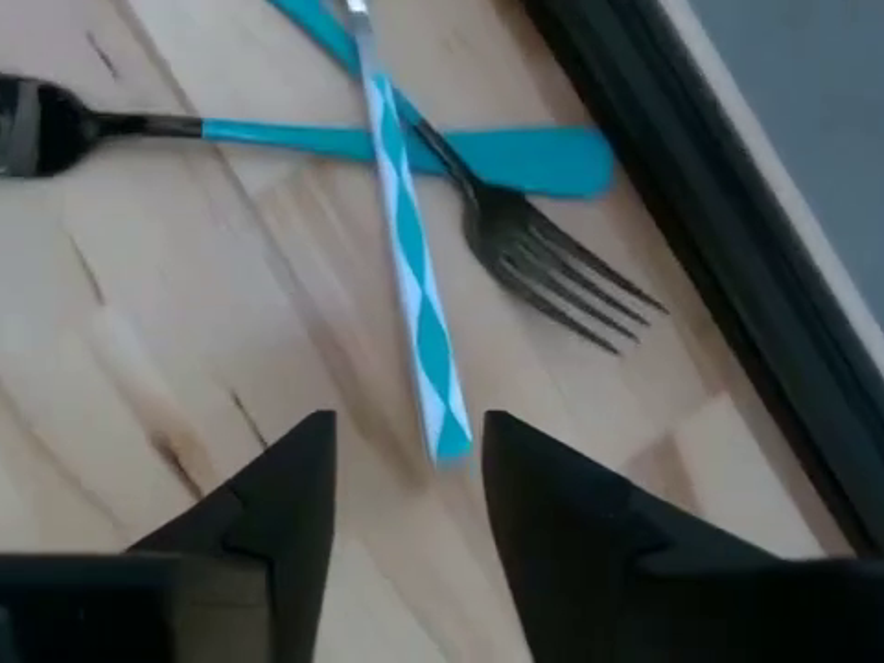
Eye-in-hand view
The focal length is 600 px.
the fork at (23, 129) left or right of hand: left
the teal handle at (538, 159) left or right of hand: right
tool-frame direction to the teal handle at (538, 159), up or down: up
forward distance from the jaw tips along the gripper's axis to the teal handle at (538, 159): 74 mm
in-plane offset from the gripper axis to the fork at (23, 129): 94 mm left; 51 mm up
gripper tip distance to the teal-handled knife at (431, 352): 41 mm
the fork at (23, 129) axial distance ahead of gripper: 60 mm
